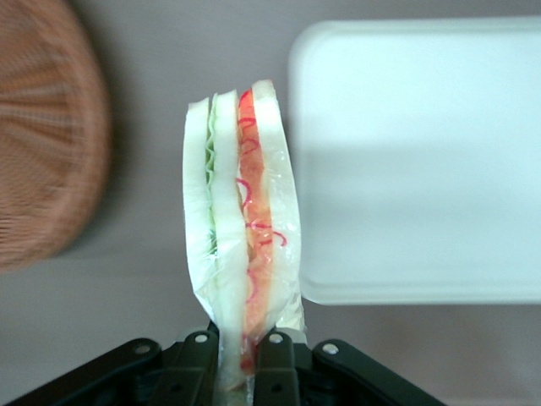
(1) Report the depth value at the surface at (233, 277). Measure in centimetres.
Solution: About 13 cm
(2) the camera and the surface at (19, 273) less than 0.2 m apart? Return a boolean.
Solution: False
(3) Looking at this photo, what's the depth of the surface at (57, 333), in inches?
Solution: About 15 in
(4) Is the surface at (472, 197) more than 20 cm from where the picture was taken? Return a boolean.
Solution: True
